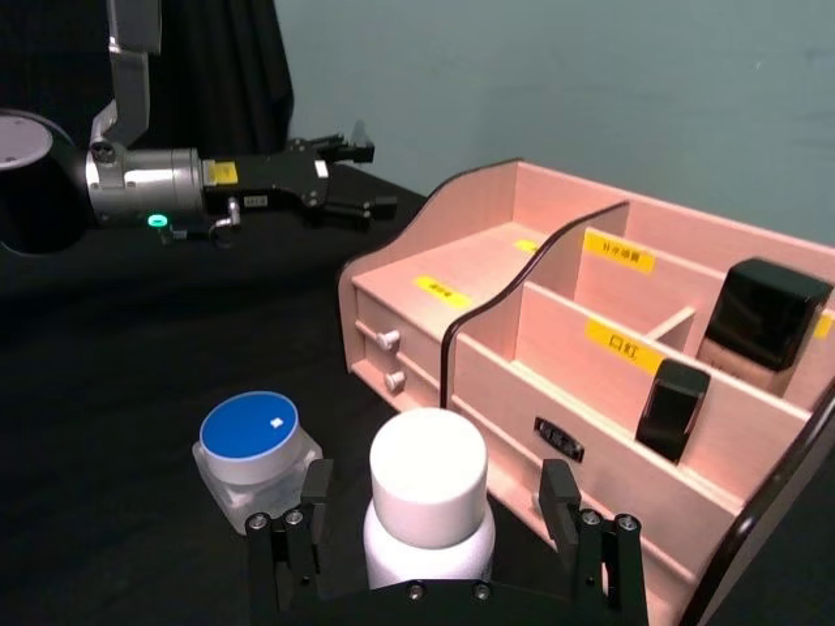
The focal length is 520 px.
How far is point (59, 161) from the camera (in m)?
0.346
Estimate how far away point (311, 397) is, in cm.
39.0
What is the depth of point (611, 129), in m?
0.510
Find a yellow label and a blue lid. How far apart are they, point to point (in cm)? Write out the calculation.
Yellow label: at (616, 251), depth ≈ 32.8 cm
Blue lid: at (251, 424), depth ≈ 29.0 cm
Gap in the image plane ≈ 24.4 cm
Depth gap = 32.8 - 29.0 = 3.8 cm
Distance = √(gap in the image plane² + depth gap²) = √(24.4² + 3.8²) = 24.7 cm
